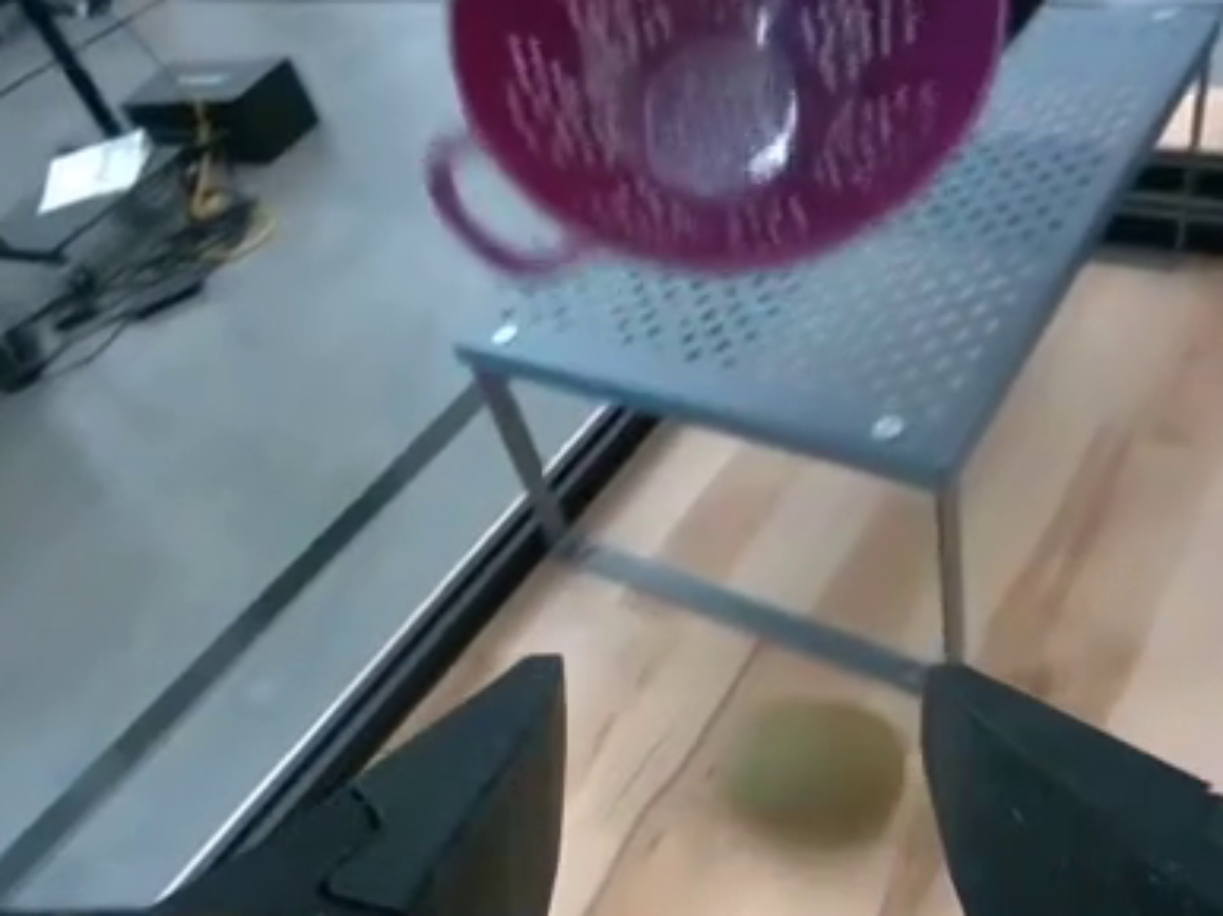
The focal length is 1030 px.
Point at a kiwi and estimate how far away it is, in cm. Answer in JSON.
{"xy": [815, 755], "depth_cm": 36.4}
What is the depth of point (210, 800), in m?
1.556
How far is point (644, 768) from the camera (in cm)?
42.8
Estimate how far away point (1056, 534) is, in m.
0.458
